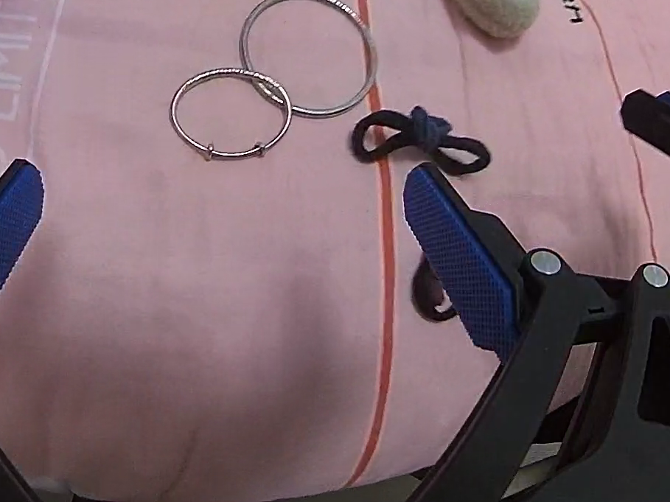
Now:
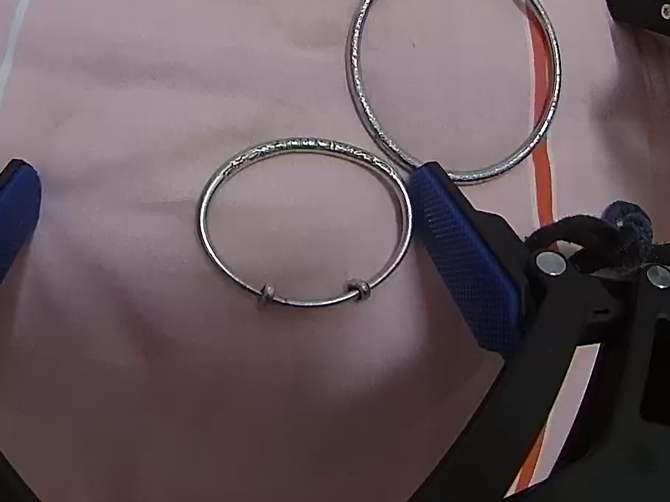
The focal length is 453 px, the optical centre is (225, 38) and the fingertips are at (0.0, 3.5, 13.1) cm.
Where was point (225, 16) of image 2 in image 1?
[177, 13]
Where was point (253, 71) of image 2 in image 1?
[193, 43]
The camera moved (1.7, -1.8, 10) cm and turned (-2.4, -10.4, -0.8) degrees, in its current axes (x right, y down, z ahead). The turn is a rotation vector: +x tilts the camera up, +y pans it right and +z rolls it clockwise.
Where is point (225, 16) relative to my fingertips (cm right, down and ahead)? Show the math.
Same point in image 1: (177, 13)
Lens distortion: small
Corrected for the turn = (177, 13) rotated by (2.4, 10.4, 0.8) degrees = (260, -6)
Parallax in x = 260 - 225 = 35 px
Pixels from centre = 260 - 225 = 35 px
Depth = (focal length · move right - pixels from centre · move ahead) / parallax = (453 · 1.7 - 35 · 10) / 35 = (770.1 - 350) / 35 = 420.1 / 35 = 12.0 cm
Right of the camera = (x - centre x) · depth / focal length = (225 - 225) · 12.0 / 453 = 0.0 cm
Down from the camera = (y - centre y) · depth / focal length = (16 - 38) · 12.0 / 453 = -0.6 cm
From the fingertips = (right, down, depth) - fingertips = (0.0, -0.6, 12.0) - (0.0, 3.5, 13.1) = (0.0, -4.1, -1.1) cm
If I closed now, would that point be between the fingertips? no
